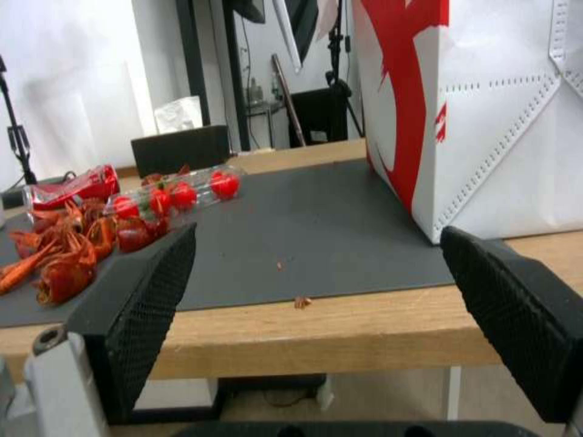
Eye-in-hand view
* **more remote of the surface at <223, 113> and the surface at <530, 299>:** surface at <223, 113>
* **the surface at <407, 96> depth estimate (millimeters):** 261
* **depth to the surface at <182, 35> (millimeters):** 905
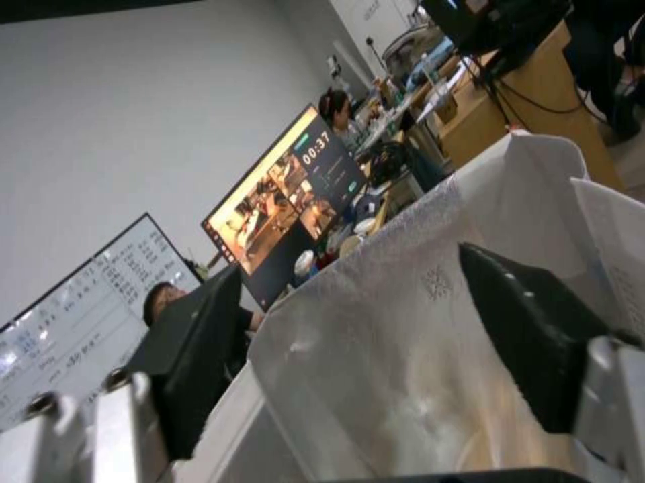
* **more remote of the surface at <566, 101> and the surface at <119, 210>:** surface at <119, 210>
* **the surface at <540, 76> depth estimate (millimeters):** 1136
* **depth to the surface at <126, 205> (millimeters):** 2703
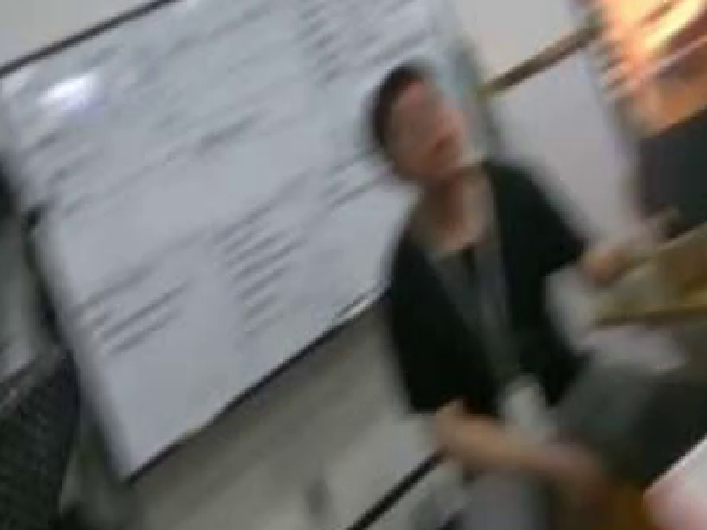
* **more remote of the surface at <90, 337> and the surface at <372, 499>:** surface at <372, 499>
* **the surface at <270, 9> depth estimate (millimeters):** 2649
* **depth to the surface at <102, 61> (millimeters):** 2393
